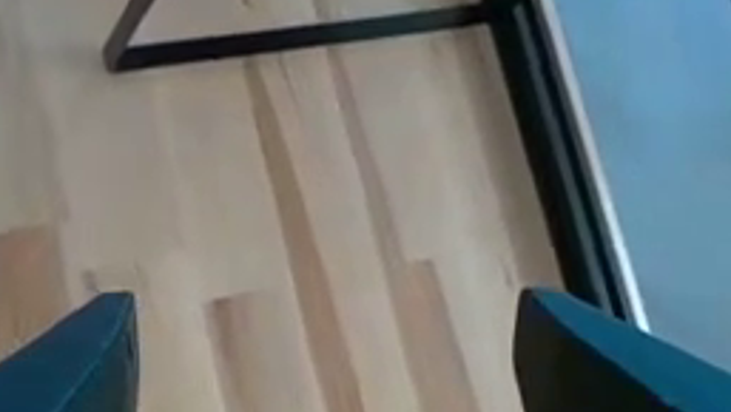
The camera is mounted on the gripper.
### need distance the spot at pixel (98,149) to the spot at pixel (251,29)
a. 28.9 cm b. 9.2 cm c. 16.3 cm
b

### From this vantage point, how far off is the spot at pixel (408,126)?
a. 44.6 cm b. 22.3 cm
a

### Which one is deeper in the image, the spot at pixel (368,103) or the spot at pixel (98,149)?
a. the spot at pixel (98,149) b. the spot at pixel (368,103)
b

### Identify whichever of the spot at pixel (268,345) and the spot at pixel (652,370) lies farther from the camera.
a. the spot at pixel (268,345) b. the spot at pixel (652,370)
a

